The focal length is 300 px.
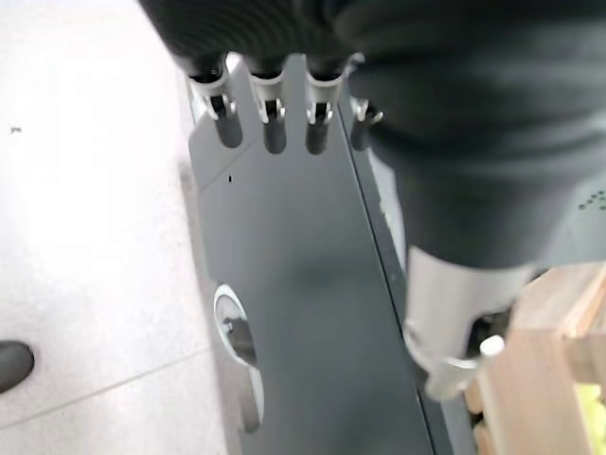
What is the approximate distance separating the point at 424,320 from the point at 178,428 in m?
0.558

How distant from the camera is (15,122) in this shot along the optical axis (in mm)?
471

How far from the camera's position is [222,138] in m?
0.172

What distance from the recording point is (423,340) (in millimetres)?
84

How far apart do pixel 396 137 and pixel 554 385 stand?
0.702 ft

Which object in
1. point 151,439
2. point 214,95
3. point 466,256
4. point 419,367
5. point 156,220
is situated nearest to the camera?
point 466,256

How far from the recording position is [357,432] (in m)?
0.271

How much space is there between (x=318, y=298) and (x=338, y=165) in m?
0.131

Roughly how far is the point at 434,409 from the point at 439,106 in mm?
222

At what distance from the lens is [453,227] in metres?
0.061

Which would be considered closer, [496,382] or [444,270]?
[444,270]

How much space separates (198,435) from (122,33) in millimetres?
794

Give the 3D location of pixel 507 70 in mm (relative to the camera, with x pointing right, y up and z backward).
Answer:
(28, 25, -43)

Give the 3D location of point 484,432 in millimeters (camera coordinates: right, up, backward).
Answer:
(126, -136, -216)

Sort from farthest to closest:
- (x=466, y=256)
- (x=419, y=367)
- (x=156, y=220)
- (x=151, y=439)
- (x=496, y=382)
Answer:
(x=156, y=220)
(x=151, y=439)
(x=496, y=382)
(x=419, y=367)
(x=466, y=256)

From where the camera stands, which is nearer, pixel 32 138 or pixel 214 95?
pixel 214 95

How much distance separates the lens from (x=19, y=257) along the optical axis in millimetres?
434

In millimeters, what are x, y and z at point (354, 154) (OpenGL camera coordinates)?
(38, 77, -255)

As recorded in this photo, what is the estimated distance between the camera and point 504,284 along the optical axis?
0.066 meters

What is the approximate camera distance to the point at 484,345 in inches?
3.04

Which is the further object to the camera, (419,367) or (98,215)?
(98,215)

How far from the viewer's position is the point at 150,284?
0.524m

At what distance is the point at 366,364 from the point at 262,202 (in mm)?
223
